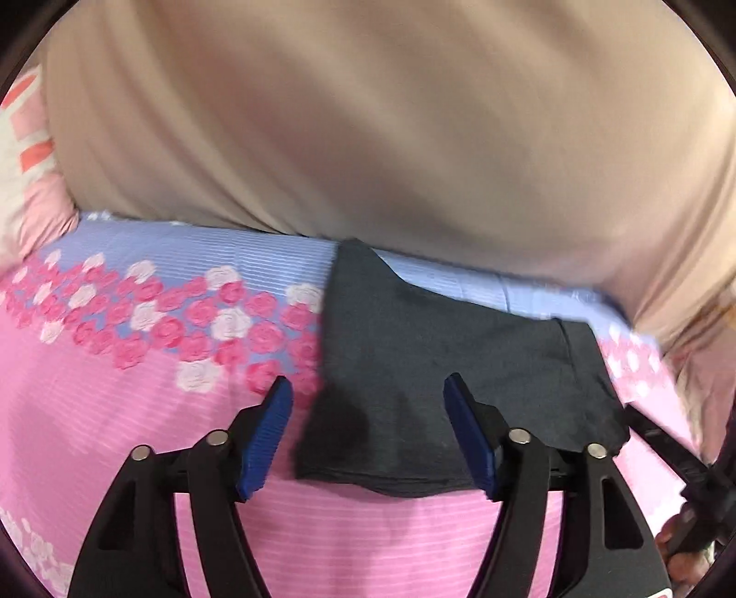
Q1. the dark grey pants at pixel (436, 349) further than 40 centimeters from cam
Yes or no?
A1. no

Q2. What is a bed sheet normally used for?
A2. It covers a mattress so that people have a clean, comfortable surface to sleep on.

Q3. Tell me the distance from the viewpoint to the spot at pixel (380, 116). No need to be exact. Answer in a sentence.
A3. Relative to the camera, the spot at pixel (380, 116) sits at a depth of 18 centimeters.

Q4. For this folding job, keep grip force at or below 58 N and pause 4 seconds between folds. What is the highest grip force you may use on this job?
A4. 58 N

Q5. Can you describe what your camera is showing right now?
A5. A folded dark cloth item lies on a pink and blue rose-print sheet, with beige fabric behind it and black gripper fingers with blue pads in front.

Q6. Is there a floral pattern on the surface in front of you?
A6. Yes, there is.

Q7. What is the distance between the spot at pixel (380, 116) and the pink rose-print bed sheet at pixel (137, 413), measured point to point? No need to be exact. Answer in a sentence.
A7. From the spot at pixel (380, 116) to the pink rose-print bed sheet at pixel (137, 413) it is 29 centimeters.

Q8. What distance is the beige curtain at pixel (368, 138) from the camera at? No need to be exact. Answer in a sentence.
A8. The distance between the lens and the beige curtain at pixel (368, 138) is 20 centimeters.

